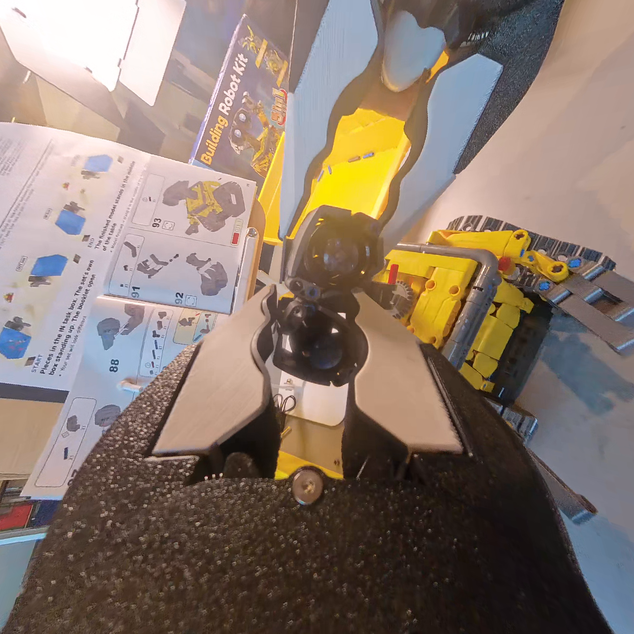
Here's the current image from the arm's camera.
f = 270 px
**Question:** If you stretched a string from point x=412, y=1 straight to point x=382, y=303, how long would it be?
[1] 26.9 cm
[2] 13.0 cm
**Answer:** 2

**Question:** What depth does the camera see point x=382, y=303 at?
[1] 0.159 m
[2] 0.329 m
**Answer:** 1

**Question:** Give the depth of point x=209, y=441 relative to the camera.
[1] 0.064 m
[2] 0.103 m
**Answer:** 1

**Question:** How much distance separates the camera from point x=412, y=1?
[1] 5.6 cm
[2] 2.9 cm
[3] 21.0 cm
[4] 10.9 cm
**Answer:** 4

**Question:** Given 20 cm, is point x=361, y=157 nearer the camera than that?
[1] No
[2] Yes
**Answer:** 1

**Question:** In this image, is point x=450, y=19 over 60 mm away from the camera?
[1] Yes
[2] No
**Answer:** 1

